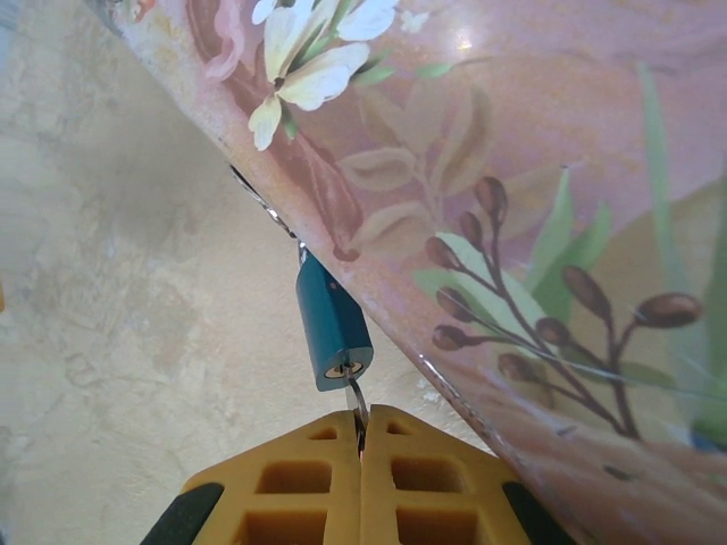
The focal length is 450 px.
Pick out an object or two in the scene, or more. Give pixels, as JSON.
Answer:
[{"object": "thin metal key", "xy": [357, 400]}]

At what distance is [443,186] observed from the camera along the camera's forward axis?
61 millimetres

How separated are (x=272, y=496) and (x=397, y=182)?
0.047 metres

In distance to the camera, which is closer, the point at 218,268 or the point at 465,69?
the point at 465,69

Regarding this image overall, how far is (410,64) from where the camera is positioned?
6.7 centimetres

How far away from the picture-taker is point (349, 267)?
0.071 meters

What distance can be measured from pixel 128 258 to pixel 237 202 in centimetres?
9.6

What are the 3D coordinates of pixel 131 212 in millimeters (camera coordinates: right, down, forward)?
(-138, -34, 267)

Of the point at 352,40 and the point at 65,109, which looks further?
the point at 65,109

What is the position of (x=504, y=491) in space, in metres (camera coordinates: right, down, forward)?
(0.020, 0.031, 0.062)

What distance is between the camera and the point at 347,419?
0.085 meters

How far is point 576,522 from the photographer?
5.5cm

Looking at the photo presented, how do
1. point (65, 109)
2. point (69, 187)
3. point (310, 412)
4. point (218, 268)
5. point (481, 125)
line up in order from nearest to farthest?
point (481, 125), point (310, 412), point (218, 268), point (69, 187), point (65, 109)

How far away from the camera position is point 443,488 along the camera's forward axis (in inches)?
2.88

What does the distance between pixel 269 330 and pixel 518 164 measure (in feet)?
0.486

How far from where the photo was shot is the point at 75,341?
28.6 cm

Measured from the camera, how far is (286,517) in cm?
6.0

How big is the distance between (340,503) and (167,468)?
18.9cm
